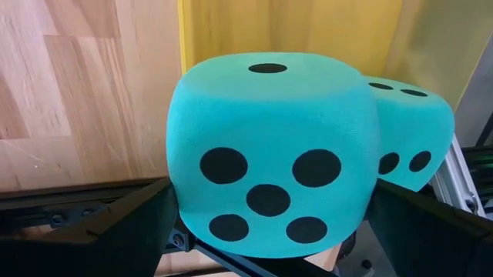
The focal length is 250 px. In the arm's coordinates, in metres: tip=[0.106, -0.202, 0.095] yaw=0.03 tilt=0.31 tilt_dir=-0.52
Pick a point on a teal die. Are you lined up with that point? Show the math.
Teal die: at (273, 139)
Spot straight below the gripper: (271, 184)
Gap right in the picture ≈ -0.005 m
Gap up in the picture ≈ 0.030 m
Picture right, in the arm's axes = (cos(yaw), sin(yaw)) = (cos(0.03), sin(0.03)) = (1.000, 0.030)
Picture up, in the arm's axes = (-sin(yaw), cos(yaw)) = (-0.030, 1.000)
Move = gap right × picture right + gap up × picture up = -0.005 × (1.000, 0.030) + 0.030 × (-0.030, 1.000) = (-0.006, 0.030) m
Target = tip + move = (0.106, -0.202) + (-0.006, 0.030) = (0.100, -0.172) m
Length of the move = √((-0.006)² + 0.030²) = 0.031 m
Lined up (within 0.02 m)? 0.031 ≥ 0.02, so no
